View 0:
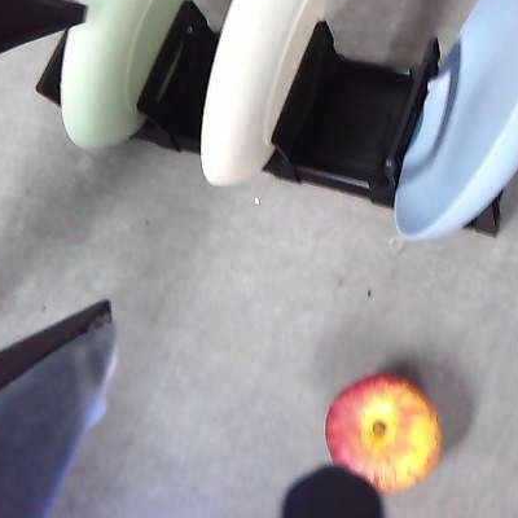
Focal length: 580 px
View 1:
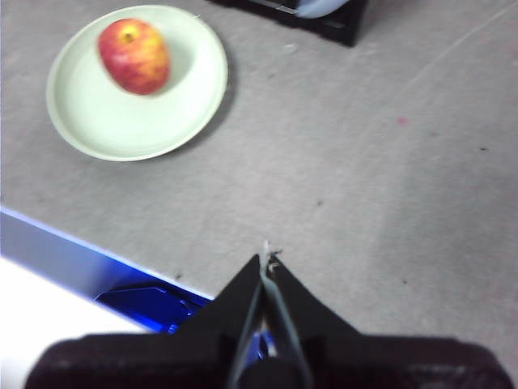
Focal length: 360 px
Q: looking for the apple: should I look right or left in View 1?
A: left
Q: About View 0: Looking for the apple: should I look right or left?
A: right
